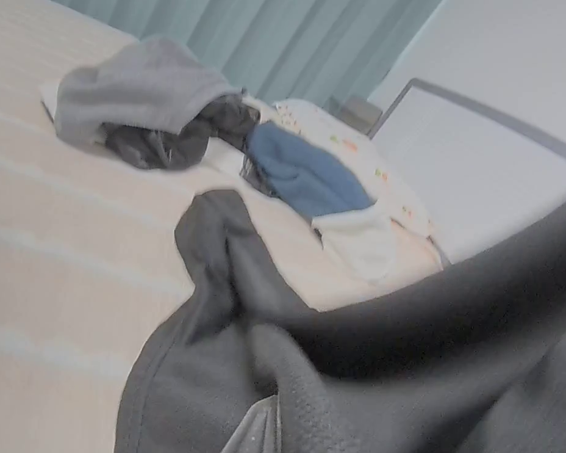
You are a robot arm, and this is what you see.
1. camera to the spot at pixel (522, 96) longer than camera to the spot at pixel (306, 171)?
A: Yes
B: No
A: Yes
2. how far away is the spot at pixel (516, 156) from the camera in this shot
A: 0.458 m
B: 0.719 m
B: 0.719 m
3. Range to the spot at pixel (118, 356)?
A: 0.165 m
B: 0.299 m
A: 0.165 m
